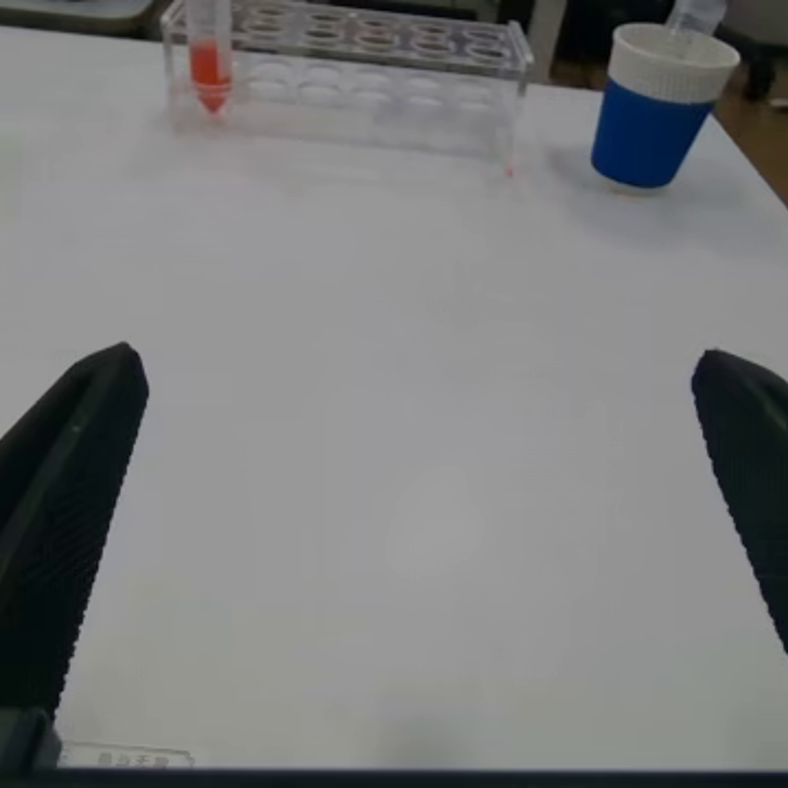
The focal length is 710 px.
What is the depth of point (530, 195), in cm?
47.6
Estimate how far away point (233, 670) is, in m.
0.225
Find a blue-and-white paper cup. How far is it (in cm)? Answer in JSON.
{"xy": [670, 66], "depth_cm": 42.2}
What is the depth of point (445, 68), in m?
0.471
